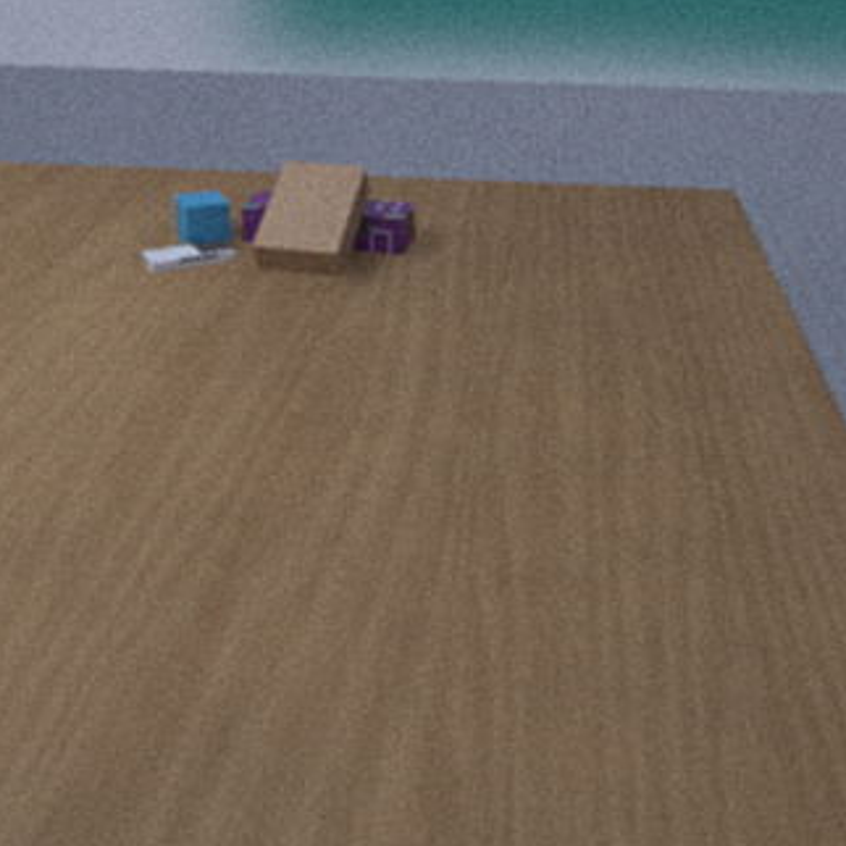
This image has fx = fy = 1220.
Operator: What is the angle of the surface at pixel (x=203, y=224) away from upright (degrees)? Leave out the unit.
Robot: 0
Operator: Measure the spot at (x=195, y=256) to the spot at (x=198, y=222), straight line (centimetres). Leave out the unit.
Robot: 4
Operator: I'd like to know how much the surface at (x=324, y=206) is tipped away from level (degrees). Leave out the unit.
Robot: 27
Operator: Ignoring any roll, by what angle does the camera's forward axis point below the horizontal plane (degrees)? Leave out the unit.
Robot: 28
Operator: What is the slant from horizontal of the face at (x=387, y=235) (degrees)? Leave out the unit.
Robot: 90
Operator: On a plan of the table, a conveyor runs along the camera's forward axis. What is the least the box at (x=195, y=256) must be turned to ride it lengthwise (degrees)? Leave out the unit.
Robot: 62
